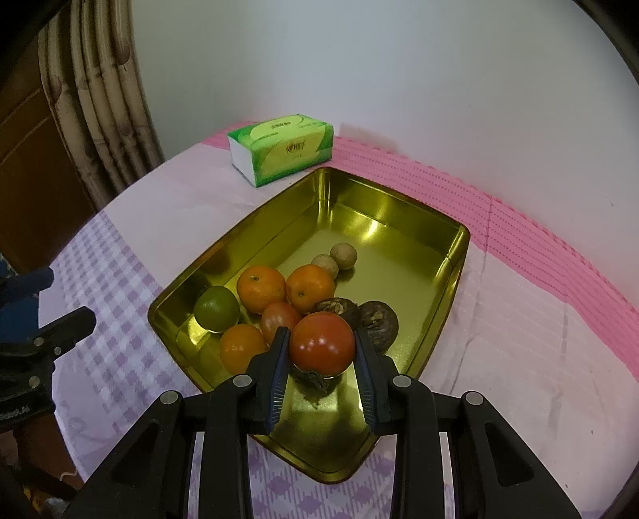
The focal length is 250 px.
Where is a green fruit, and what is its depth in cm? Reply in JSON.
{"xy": [216, 308], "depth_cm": 17.3}
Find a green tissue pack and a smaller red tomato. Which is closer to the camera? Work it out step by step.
Green tissue pack: pixel (281, 147), depth ≈ 29.5 cm
Smaller red tomato: pixel (279, 317), depth ≈ 17.1 cm
Depths: 17.1 < 29.5
Answer: smaller red tomato
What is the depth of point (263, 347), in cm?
16.4
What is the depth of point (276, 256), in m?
0.24
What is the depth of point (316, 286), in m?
0.18
